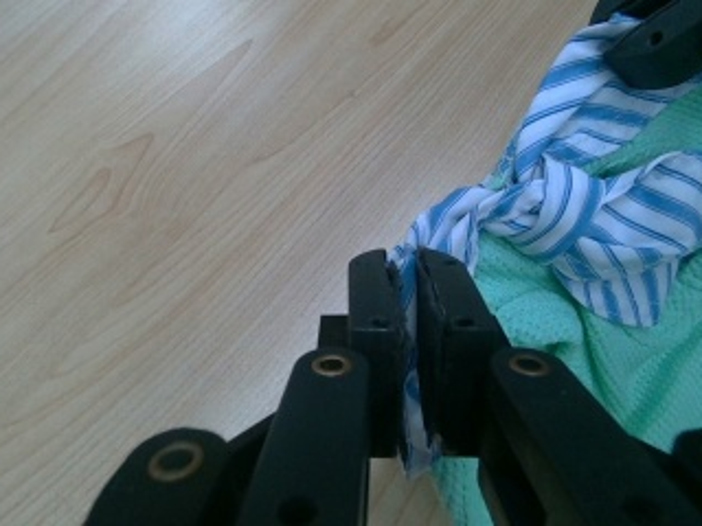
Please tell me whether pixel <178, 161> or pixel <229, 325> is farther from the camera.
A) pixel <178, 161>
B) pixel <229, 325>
A) pixel <178, 161>
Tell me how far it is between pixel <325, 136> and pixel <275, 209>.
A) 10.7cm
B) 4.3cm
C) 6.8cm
B) 4.3cm
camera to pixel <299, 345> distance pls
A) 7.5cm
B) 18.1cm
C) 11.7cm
B) 18.1cm
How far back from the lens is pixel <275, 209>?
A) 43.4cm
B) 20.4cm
B) 20.4cm
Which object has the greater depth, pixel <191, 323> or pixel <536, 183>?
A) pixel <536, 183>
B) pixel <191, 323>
B) pixel <191, 323>
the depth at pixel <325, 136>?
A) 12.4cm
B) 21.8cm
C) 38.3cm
B) 21.8cm
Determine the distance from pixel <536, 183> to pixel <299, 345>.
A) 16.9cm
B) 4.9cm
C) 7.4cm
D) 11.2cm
D) 11.2cm
